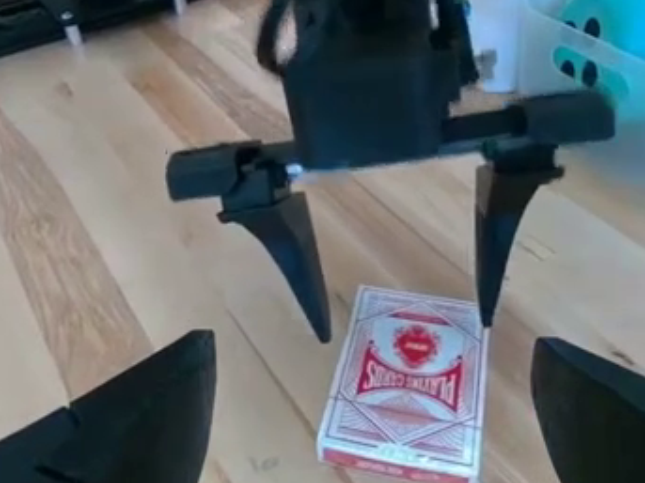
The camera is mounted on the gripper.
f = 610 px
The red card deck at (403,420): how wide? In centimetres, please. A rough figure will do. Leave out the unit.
6

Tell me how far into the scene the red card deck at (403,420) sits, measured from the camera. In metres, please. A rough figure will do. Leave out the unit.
0.26

